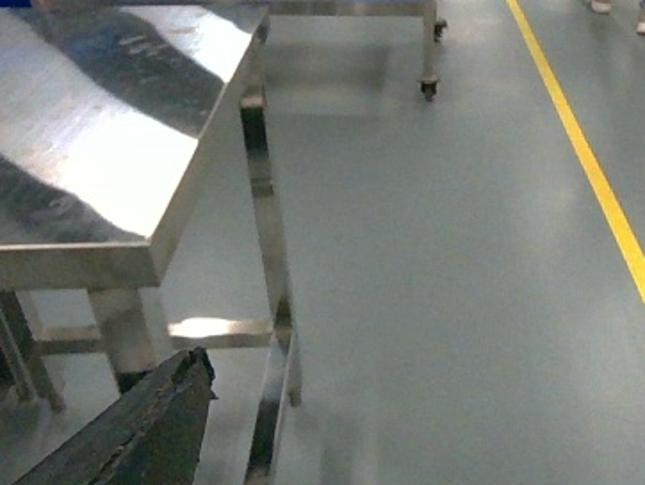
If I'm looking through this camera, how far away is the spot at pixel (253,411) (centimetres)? 148.4 centimetres, roughly.
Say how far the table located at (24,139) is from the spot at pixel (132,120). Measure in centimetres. Somewhere around 9.6 centimetres.
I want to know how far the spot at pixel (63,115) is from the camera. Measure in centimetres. 75.1 centimetres or so.
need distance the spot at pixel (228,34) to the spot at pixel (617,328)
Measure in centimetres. Approximately 111.7 centimetres.
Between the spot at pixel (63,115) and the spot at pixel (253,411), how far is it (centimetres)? 87.6 centimetres
